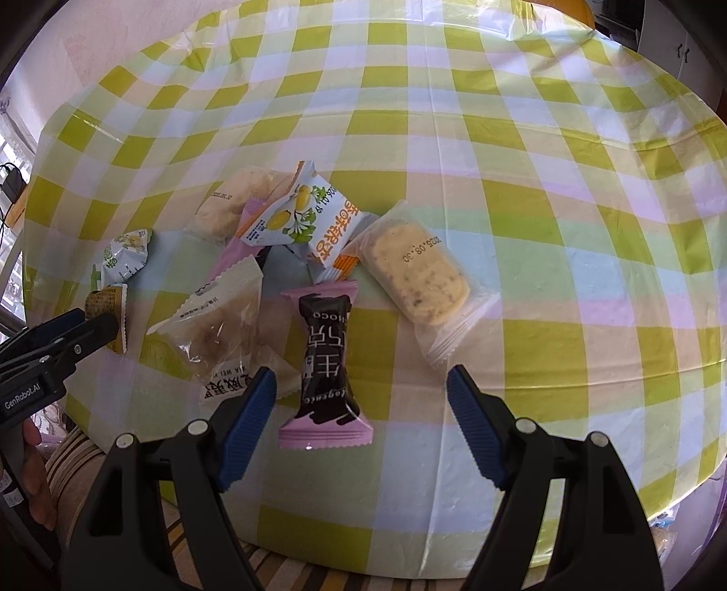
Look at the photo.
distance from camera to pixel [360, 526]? 9.9cm.
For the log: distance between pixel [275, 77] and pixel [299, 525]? 47.2cm.
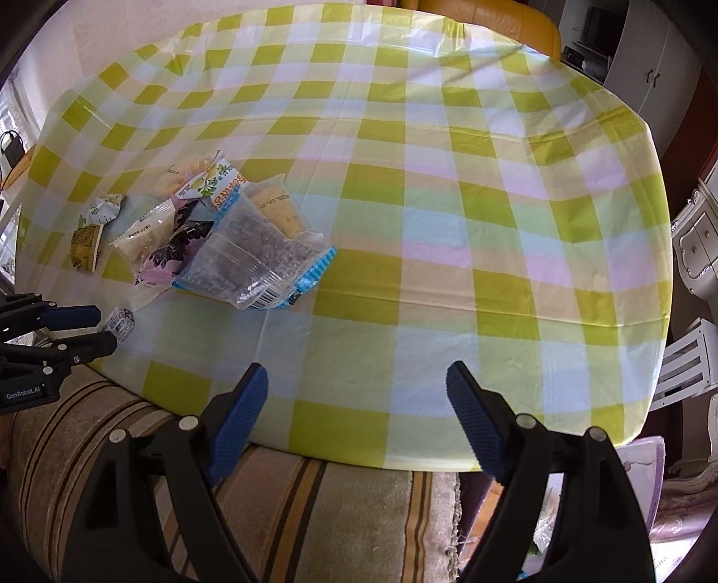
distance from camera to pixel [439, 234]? 21.8cm.
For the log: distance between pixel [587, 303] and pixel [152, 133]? 63.2cm.
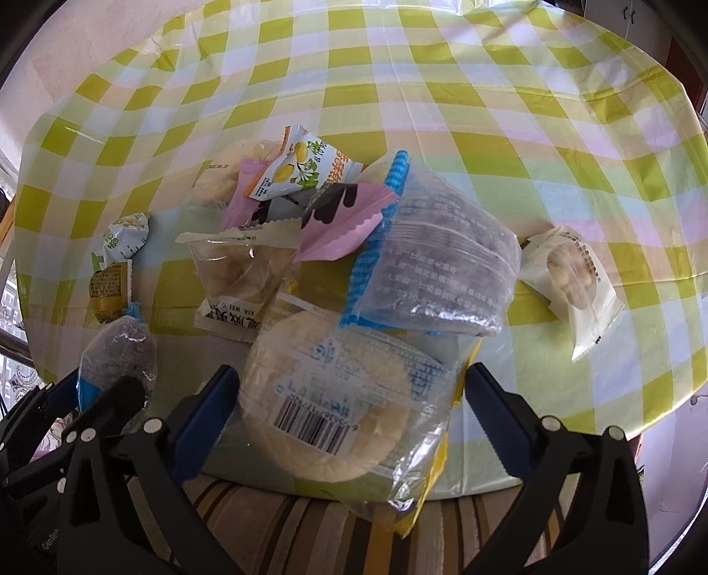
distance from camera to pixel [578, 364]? 11.2cm.
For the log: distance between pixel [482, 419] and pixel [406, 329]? 4.7cm.
